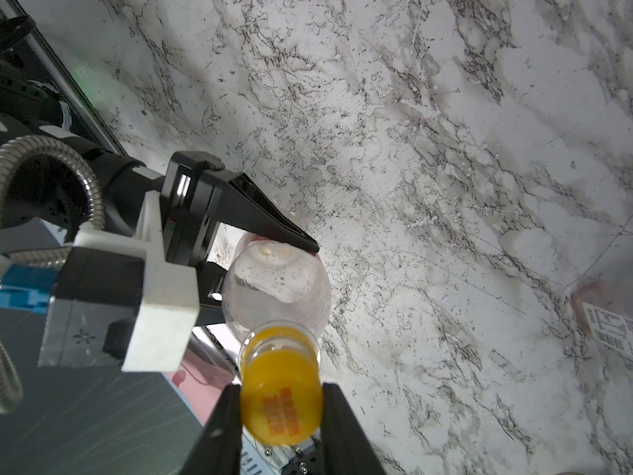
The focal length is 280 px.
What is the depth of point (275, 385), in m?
0.085
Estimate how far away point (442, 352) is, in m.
0.358
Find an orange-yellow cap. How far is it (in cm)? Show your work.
Position in the image: (282, 391)
Edge pixels: (242, 385), (321, 385)
Size in the image = 321 − 242 = 79 px
Actual size ≈ 2.5 cm
Depth = focal length × actual size / size in the image = 280 × 2.5 / 79 = 8.9 cm
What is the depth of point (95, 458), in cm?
38.5
